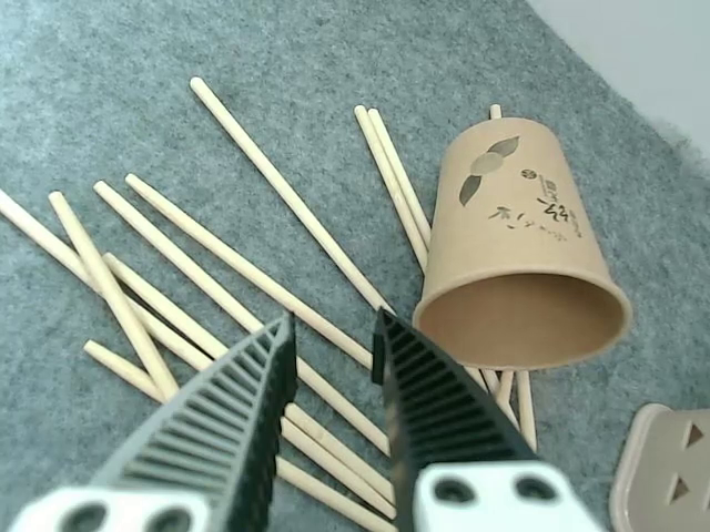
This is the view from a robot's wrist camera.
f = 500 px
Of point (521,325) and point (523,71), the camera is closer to point (521,325).
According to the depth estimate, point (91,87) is 0.191 m from the camera.
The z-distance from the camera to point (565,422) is 0.231 m.
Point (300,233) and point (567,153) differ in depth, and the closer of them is point (300,233).
